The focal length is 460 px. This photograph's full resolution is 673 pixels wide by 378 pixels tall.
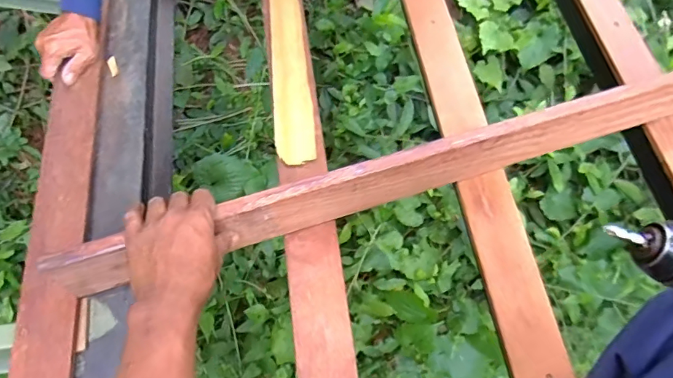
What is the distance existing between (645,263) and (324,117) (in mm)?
837

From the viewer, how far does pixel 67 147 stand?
597mm

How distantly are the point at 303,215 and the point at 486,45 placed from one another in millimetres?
584

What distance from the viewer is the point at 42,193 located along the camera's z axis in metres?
0.568

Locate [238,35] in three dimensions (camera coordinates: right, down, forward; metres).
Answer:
(-0.257, -0.396, 1.203)

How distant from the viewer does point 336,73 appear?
1.111 meters

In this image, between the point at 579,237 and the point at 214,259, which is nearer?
the point at 214,259

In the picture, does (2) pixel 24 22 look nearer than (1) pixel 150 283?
No

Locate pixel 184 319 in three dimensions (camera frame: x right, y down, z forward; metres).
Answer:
(-0.124, 0.106, 0.368)

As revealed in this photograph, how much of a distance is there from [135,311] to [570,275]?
2.797 ft

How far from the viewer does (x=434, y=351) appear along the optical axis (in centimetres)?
104.8

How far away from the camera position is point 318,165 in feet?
2.005

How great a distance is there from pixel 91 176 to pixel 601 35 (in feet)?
2.563

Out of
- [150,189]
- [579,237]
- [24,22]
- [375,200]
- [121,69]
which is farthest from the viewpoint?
[24,22]

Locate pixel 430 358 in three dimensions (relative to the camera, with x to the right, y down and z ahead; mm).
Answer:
(215, 390, 1068)

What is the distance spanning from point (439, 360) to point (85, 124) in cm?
86.2

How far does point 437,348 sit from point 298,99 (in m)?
0.673

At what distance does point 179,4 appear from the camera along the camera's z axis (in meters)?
1.158

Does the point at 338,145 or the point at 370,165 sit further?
the point at 338,145

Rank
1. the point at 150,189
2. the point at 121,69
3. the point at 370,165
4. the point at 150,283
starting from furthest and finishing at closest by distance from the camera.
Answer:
the point at 150,189 > the point at 121,69 > the point at 370,165 > the point at 150,283

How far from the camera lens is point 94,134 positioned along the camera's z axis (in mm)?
626

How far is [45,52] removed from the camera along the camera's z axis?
0.639 metres

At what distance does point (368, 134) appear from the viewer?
102.5 centimetres
